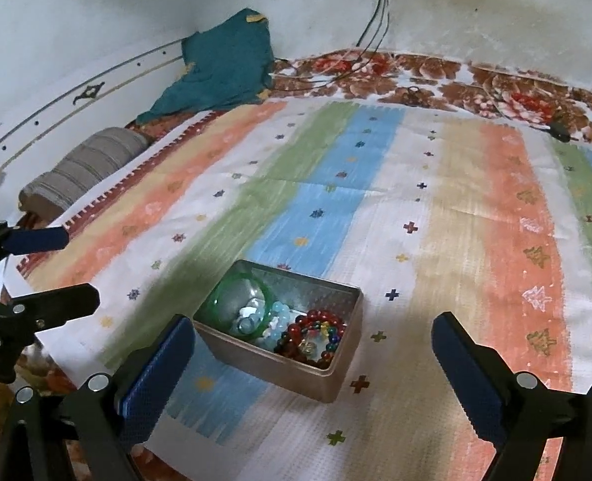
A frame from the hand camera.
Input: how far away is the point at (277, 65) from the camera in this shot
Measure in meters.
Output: The distance between the lens and the point at (277, 65) is 1.055 m.
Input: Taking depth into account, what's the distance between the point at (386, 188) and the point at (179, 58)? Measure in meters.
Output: The segment joining the point at (386, 188) and the point at (179, 58) has a length of 1.199 m.
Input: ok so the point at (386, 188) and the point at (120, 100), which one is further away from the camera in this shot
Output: Of the point at (386, 188) and the point at (120, 100), the camera is farther from the point at (120, 100).
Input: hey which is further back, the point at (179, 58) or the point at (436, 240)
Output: Of the point at (179, 58) and the point at (436, 240), the one farther from the camera is the point at (179, 58).
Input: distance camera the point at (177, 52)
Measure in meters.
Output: In camera coordinates, the point at (177, 52) has a depth of 1.123 m.
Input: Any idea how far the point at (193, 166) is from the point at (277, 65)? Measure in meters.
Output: distance from the point at (193, 166) to the point at (277, 65) is roughly 0.673 m
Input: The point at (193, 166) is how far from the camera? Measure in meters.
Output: In camera coordinates, the point at (193, 166) has a depth of 0.648 m.
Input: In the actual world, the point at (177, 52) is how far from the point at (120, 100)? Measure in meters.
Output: The 3D distance between the point at (177, 52) and the point at (120, 100) comes to 0.370 m.
